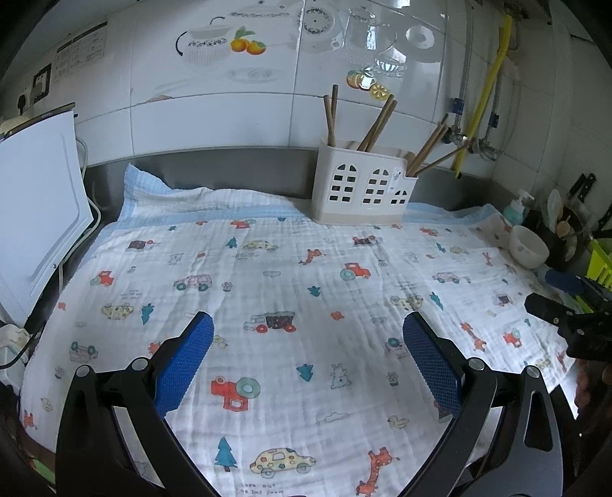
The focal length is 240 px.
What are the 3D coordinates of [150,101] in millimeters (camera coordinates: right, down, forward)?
(-301, -277, 308)

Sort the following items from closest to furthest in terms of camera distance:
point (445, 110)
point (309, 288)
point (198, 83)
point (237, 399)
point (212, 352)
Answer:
point (237, 399) → point (212, 352) → point (309, 288) → point (198, 83) → point (445, 110)

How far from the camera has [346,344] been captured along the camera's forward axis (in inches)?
9.09

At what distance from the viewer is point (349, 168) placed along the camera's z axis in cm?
36.1

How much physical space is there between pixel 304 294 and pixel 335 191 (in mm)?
191

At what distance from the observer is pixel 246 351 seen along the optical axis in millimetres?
210

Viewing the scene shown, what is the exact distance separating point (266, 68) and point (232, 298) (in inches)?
15.39

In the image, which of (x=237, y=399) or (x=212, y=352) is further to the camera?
(x=212, y=352)

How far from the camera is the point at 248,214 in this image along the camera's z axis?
16.36 inches

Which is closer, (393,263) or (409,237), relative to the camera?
(393,263)

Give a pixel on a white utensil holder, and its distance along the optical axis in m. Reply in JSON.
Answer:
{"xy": [363, 191], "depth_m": 0.394}

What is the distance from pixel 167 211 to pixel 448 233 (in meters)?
0.588

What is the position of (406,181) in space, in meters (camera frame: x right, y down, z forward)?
(0.182, -0.123, 0.399)

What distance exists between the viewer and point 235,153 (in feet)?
1.324

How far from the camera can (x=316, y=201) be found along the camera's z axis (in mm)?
410

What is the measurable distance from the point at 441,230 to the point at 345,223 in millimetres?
233

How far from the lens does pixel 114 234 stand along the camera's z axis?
0.321m

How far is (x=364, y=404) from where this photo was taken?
0.578 feet
